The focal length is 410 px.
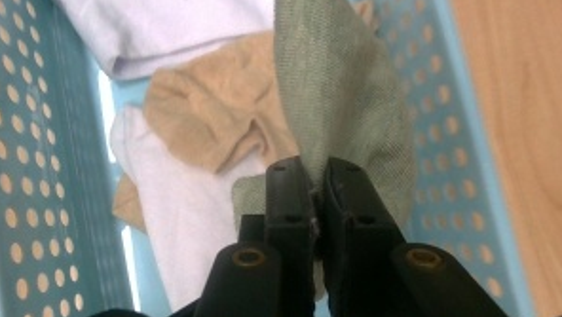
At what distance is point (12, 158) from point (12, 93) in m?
0.034

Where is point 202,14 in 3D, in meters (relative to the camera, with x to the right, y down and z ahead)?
(-0.047, -0.087, 0.250)

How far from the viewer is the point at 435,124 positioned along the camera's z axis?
0.207 m

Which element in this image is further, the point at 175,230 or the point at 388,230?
the point at 175,230

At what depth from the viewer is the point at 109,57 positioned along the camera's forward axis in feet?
0.748

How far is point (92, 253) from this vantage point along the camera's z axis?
0.230 m

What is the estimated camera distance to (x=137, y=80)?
249mm

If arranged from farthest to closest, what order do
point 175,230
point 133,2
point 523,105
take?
1. point 523,105
2. point 133,2
3. point 175,230

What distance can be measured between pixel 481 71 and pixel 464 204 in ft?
0.392

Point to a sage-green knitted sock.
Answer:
(344,90)

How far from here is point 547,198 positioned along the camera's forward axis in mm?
265

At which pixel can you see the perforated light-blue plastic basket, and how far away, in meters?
(12,183), 0.176 meters

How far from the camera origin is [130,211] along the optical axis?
0.229 meters

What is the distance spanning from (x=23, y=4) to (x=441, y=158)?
236 millimetres

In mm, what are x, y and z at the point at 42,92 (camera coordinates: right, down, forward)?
(-130, -36, 222)

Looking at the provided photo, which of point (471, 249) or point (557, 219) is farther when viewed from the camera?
point (557, 219)

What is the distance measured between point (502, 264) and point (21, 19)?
264 millimetres

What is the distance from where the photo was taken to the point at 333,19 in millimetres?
114

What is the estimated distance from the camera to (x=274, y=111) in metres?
0.240
